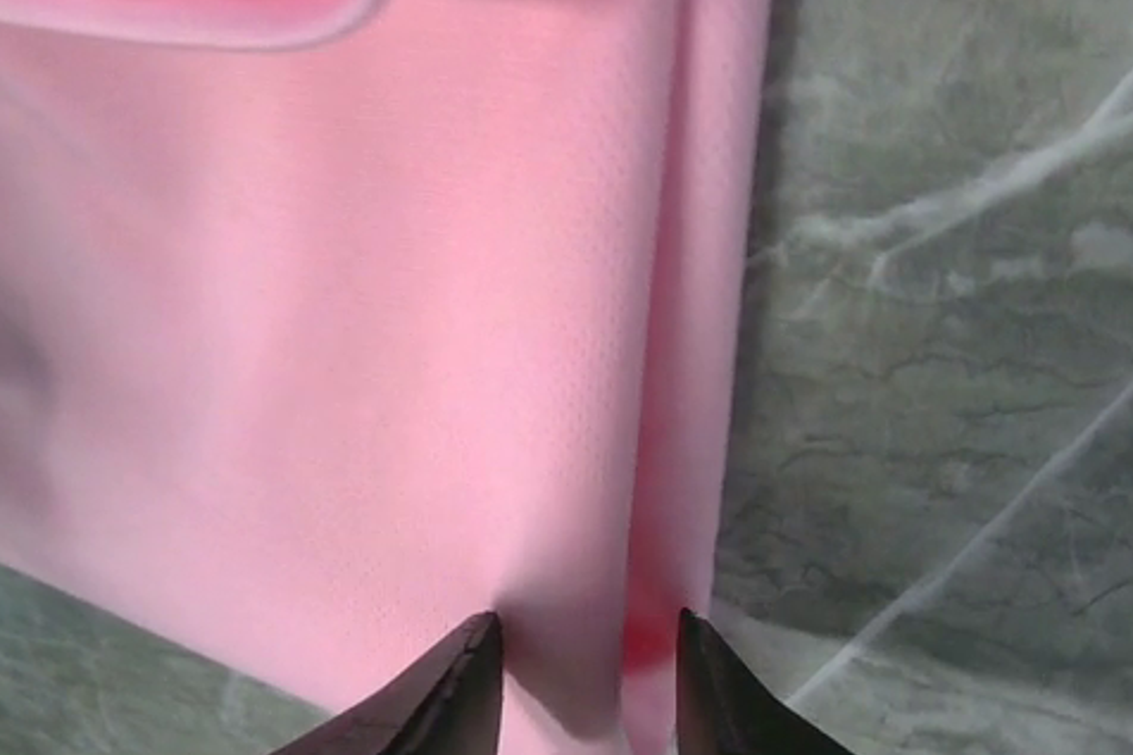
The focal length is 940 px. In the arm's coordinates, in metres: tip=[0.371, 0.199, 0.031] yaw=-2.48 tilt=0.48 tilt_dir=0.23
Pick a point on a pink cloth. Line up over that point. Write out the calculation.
Pink cloth: pixel (317, 351)
Spot straight below the gripper: (585, 634)
Error right in the picture ≈ -0.050 m
Error up in the picture ≈ 0.037 m
Picture right, in the arm's axes = (cos(yaw), sin(yaw)) = (cos(-2.48), sin(-2.48)) = (-0.789, -0.614)
Picture up, in the arm's axes = (-sin(yaw), cos(yaw)) = (0.614, -0.789)
Move = error right × picture right + error up × picture up = -0.050 × (-0.789, -0.614) + 0.037 × (0.614, -0.789) = (0.062, 0.002) m
Goal = tip + move = (0.371, 0.199) + (0.062, 0.002) = (0.433, 0.201) m
Length of the move = √(0.062² + 0.002²) = 0.062 m
Already lined up (within 0.02 m)? 0.062 ≥ 0.02, so no
